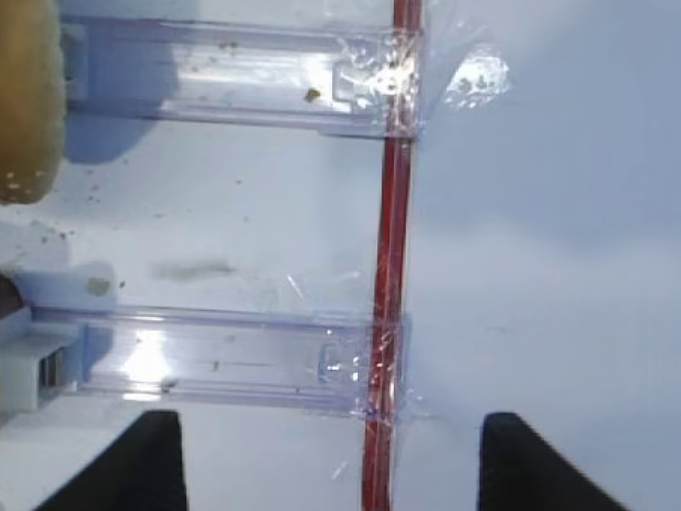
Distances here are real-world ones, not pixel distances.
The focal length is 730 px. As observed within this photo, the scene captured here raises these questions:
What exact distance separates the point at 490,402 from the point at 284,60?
152 millimetres

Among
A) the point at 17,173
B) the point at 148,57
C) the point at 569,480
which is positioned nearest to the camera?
the point at 569,480

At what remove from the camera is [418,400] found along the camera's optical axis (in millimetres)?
286

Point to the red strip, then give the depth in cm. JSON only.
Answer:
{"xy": [391, 229], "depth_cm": 27.8}

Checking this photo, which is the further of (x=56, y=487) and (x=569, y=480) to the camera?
(x=56, y=487)

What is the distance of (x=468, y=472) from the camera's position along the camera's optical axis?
0.309 feet

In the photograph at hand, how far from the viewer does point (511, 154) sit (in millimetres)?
275

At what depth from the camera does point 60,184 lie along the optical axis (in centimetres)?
27.8

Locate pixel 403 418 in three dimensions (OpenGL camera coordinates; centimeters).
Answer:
(2.5, -6.4, -28.6)

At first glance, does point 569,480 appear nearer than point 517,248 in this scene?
Yes

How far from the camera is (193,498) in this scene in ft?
0.291

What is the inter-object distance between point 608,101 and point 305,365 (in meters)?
0.150

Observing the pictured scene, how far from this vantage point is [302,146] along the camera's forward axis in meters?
0.275

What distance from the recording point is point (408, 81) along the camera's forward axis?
272 millimetres

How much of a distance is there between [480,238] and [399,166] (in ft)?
0.135

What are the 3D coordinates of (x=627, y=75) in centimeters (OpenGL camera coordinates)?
(10.4, 6.5, -27.1)

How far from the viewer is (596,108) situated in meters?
0.272

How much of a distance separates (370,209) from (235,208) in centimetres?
5.1
